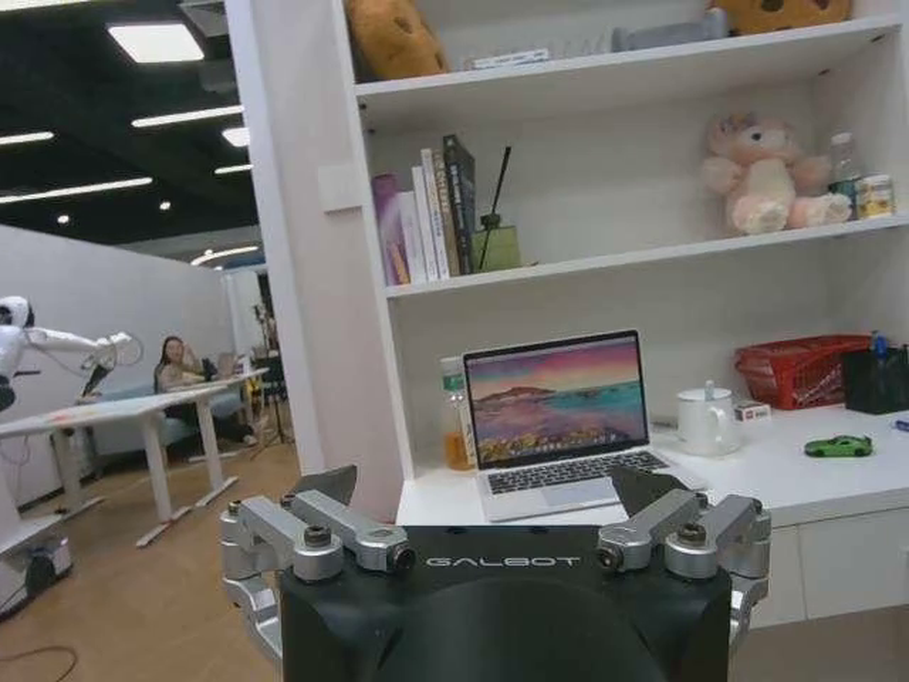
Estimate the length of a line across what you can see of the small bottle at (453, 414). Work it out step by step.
Actual size ≈ 20.2 cm
Edges: (450, 358), (457, 468)
Size in the image = √((457 − 450)² + (468 − 358)²) = 110 px
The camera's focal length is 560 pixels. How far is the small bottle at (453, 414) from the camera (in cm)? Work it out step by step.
Distance from the camera = focal length × actual size ÷ size in the image = 560 × 20.2 ÷ 110 = 102.8 cm
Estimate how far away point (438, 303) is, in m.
1.21
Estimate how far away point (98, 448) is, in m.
4.98
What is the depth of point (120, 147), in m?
6.13
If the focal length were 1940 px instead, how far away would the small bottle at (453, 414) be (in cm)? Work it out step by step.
Distance from the camera = focal length × actual size ÷ size in the image = 1940 × 20.2 ÷ 110 = 356.3 cm
